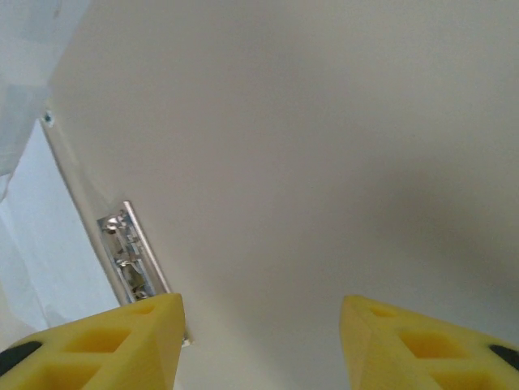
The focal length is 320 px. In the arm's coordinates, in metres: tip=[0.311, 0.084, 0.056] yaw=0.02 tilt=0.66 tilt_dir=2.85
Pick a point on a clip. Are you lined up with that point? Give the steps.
Clip: at (130, 256)
Where the gripper would land if it went straight down: (325, 256)
Error right in the picture ≈ -0.137 m
Error up in the picture ≈ -0.039 m
Picture right, in the arm's axes = (cos(yaw), sin(yaw)) = (cos(0.02), sin(0.02)) = (1.000, 0.020)
Picture up, in the arm's axes = (-sin(yaw), cos(yaw)) = (-0.020, 1.000)
Move = error right * picture right + error up * picture up = -0.137 * (1.000, 0.020) + (-0.039) * (-0.020, 1.000) = (-0.136, -0.042) m
New position = tip + move = (0.311, 0.084) + (-0.136, -0.042) = (0.175, 0.042) m
Length of the move = sqrt((-0.136)^2 + (-0.042)^2) = 0.142 m
Lined up (within 0.02 m)? 0.142 >= 0.02, so no
